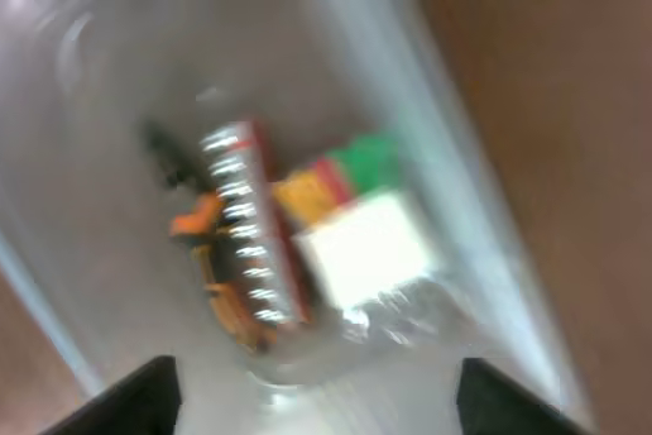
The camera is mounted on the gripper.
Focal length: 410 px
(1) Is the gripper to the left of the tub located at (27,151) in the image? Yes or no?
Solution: no
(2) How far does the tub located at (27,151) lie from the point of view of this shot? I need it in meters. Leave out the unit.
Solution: 0.269
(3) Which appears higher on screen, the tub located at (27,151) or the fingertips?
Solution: the tub located at (27,151)
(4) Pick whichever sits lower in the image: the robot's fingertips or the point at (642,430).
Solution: the point at (642,430)
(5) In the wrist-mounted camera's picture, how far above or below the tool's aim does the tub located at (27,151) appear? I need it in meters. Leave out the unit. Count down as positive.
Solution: -0.005
